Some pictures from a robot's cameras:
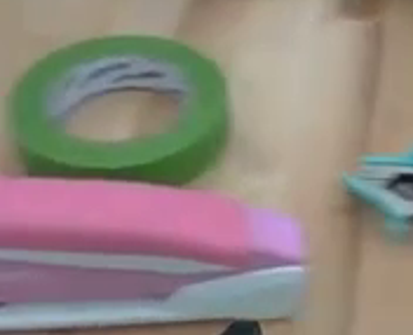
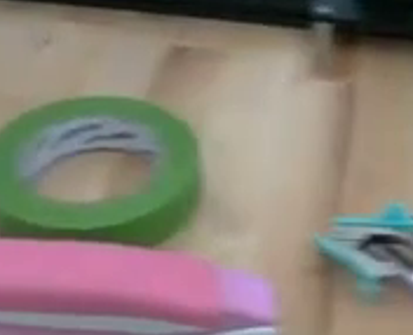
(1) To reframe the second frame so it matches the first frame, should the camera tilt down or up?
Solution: down
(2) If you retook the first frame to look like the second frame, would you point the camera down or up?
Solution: up
